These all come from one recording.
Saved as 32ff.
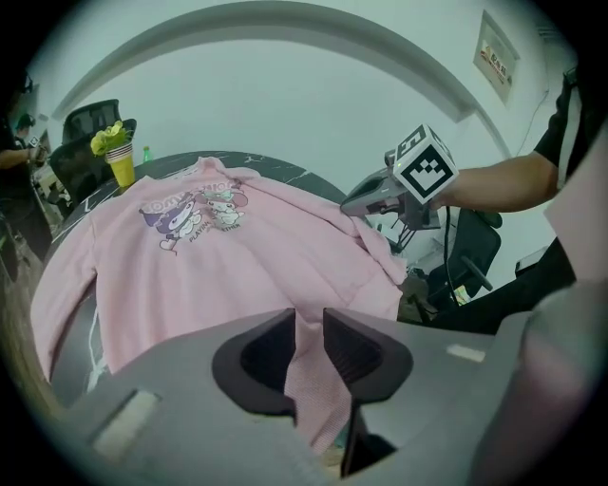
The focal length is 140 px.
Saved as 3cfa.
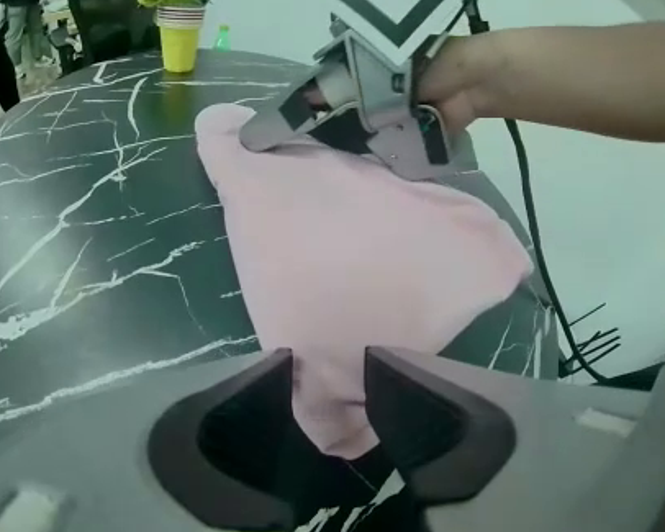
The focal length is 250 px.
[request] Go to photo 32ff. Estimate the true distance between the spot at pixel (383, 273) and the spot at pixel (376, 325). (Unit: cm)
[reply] ~14.1 cm
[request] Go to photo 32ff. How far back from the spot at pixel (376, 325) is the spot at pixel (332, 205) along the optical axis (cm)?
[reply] Close to 19.9 cm.
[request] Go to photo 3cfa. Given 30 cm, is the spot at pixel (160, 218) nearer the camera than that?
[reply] Yes
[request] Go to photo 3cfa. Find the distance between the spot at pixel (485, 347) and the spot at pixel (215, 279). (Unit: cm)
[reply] About 22.1 cm, straight-line.
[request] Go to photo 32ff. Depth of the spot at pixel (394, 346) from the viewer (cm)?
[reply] The spot at pixel (394, 346) sits about 5.0 cm away.
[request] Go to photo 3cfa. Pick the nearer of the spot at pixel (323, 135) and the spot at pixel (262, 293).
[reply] Pretty sure it's the spot at pixel (262, 293).
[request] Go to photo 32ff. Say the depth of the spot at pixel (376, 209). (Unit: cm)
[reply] The spot at pixel (376, 209) sits about 21.7 cm away.
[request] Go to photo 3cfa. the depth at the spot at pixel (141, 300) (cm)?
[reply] It's about 12.6 cm away.
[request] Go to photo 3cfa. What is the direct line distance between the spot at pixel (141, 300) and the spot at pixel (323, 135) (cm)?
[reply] I get 17.4 cm.
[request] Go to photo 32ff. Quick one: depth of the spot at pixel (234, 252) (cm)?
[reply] I'd estimate 16.0 cm.
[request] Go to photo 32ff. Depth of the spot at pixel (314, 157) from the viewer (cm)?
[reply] Somewhere near 77.7 cm.
